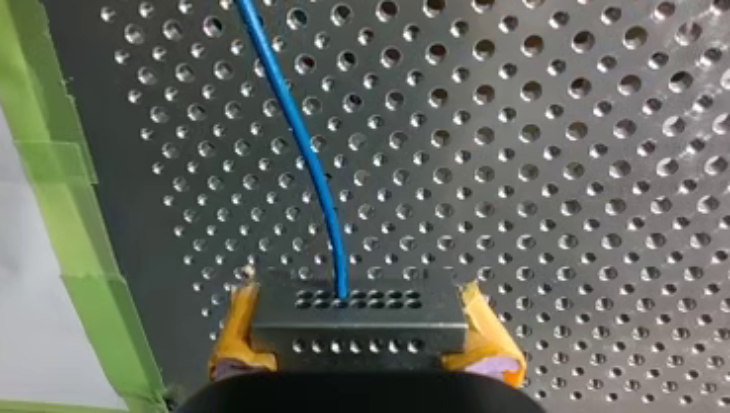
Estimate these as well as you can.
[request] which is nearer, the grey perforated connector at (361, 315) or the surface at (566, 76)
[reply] The grey perforated connector at (361, 315).
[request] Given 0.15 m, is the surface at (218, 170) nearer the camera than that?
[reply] Nope.
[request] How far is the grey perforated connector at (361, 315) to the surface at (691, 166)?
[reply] Roughly 0.221 m.
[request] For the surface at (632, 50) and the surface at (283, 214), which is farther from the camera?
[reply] The surface at (283, 214).
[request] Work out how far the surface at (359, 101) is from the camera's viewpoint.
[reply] Roughly 0.286 m.
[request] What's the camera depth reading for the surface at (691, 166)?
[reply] Roughly 0.275 m.
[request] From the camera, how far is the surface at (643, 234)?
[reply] Roughly 0.295 m.
